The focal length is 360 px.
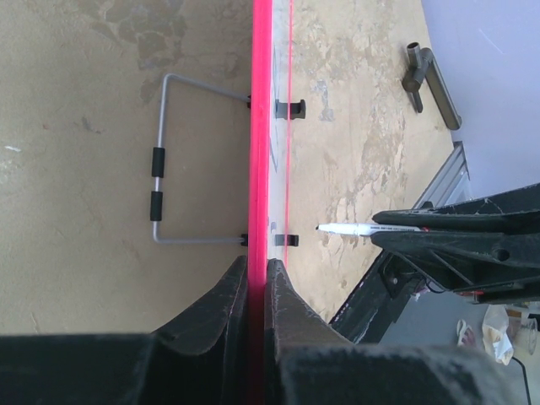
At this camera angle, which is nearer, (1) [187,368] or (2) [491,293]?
(1) [187,368]

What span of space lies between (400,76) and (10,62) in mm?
547

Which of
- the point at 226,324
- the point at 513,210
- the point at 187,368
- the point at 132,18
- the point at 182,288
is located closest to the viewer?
the point at 187,368

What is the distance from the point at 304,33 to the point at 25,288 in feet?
1.31

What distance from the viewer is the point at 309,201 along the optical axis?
18.37 inches

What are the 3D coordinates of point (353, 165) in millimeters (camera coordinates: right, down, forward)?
(123, -54, 528)

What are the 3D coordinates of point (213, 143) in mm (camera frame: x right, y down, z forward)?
(-57, -60, 369)

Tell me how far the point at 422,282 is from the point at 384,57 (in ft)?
1.31

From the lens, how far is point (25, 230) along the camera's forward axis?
0.867ft

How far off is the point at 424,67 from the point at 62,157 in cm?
57.5

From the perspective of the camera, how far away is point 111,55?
0.30m

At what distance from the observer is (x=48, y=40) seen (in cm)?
27.0

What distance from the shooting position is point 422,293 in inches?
26.70

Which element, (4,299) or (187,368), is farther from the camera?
(4,299)

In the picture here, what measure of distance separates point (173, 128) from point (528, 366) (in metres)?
1.22

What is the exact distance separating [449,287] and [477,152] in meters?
0.62

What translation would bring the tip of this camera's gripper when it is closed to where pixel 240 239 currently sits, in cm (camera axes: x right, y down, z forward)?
(-2.7, 1.4, 24.4)

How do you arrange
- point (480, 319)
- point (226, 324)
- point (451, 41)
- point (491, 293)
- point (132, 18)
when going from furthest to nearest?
1. point (480, 319)
2. point (451, 41)
3. point (132, 18)
4. point (491, 293)
5. point (226, 324)

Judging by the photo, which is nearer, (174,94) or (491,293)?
(491,293)

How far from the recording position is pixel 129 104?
1.022 ft

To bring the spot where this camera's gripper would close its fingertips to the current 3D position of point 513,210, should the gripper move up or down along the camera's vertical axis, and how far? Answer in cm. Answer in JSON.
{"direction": "up", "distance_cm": 2.0}

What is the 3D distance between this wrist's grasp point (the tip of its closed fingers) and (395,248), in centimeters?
13.6

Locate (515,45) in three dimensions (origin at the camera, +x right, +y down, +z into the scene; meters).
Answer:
(0.429, -0.274, 0.618)

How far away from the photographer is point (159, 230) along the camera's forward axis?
332 millimetres

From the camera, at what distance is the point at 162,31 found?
32.9 cm

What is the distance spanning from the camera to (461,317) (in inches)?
31.81

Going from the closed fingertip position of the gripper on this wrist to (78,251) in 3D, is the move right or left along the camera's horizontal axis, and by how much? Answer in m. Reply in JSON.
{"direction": "left", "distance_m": 0.147}
